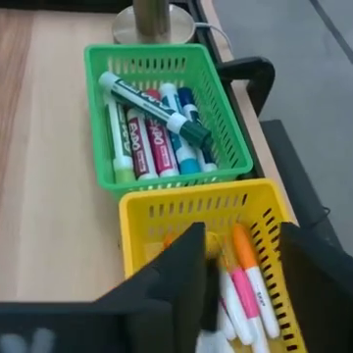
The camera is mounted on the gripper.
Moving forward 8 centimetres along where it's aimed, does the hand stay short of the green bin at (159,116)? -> yes
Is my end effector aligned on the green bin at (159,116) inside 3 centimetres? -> no
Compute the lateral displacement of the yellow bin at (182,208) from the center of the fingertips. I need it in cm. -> left 3.2 centimetres
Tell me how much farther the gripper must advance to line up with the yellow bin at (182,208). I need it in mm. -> ~115 millimetres
